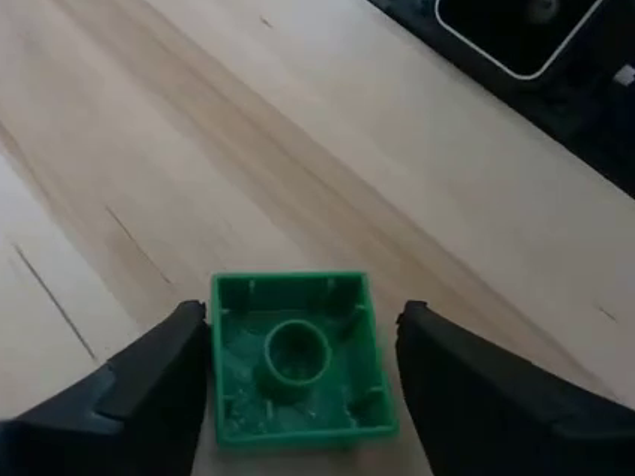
[request] Give an estimate of the distance between pixel <300, 316> and the small green plastic toy brick at <300, 357>.
[reply] Roughly 10 mm
[request] Distance between pixel <156, 454> and pixel <488, 298> please
[reply] Roughly 96 mm
[request] Tell me which of pixel <300, 316> and pixel <629, 117> sits nearer to the lens.
[reply] Pixel <300, 316>
[request] If you stretched a string from pixel <424, 253> straight to pixel <502, 101>, how long would it be?
[reply] Roughly 71 mm
[request] Say the depth of the small green plastic toy brick at <300, 357>.
[reply] Roughly 100 mm
